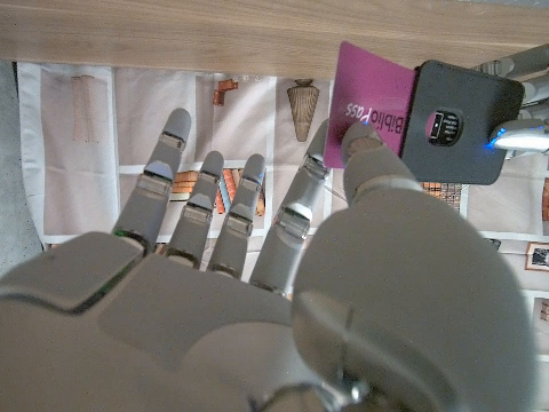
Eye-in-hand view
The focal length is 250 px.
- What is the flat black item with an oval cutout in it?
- a card holder
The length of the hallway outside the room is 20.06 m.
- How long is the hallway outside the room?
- The hallway is 20.06 m long.
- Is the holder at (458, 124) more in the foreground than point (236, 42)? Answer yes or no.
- yes
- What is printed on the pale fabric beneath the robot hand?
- pictures of various objects
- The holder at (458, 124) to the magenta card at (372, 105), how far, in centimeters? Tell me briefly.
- roughly 6.9cm
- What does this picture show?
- A grey robotic hand pinches a magenta card that is partly in a black holder, above a pale printed cloth and beside a light wooden surface.
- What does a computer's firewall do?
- It monitors network traffic and blocks connections that its rules don't allow.
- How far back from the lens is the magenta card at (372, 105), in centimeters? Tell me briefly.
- Close to 15.5cm.
